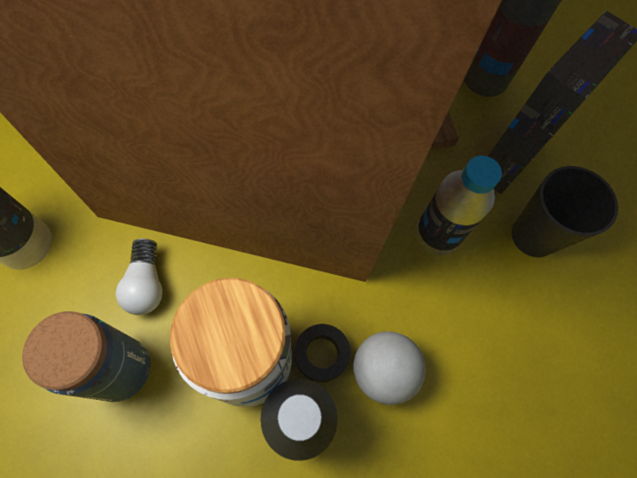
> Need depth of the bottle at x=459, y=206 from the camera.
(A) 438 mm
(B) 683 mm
(A)
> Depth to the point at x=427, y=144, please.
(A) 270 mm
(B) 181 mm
(A)
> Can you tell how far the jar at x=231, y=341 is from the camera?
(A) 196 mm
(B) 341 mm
(B)
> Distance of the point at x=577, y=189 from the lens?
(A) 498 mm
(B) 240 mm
(A)
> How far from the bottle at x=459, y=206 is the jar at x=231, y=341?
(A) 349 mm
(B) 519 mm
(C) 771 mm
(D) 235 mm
(D)
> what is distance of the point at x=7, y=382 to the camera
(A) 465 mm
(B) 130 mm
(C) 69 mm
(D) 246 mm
(A)
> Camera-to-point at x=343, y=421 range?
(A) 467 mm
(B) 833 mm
(A)
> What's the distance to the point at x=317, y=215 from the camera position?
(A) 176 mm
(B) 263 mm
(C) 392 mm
(C)
